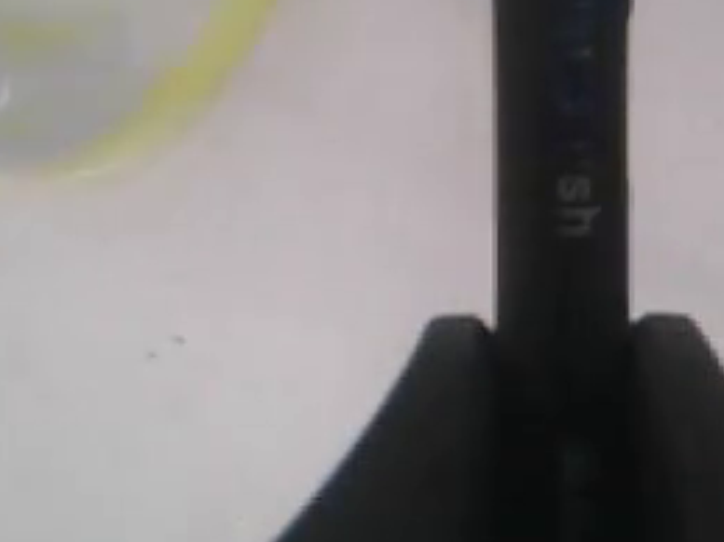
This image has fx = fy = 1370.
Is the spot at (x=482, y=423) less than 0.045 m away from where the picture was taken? no
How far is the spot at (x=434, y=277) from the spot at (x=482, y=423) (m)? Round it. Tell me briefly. Just about 0.12 m.
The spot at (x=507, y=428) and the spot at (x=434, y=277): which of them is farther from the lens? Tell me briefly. The spot at (x=434, y=277) is farther.
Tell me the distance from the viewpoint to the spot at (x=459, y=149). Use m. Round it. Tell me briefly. Its depth is about 0.22 m.
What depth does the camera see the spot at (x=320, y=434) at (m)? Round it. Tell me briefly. It's 0.23 m away.
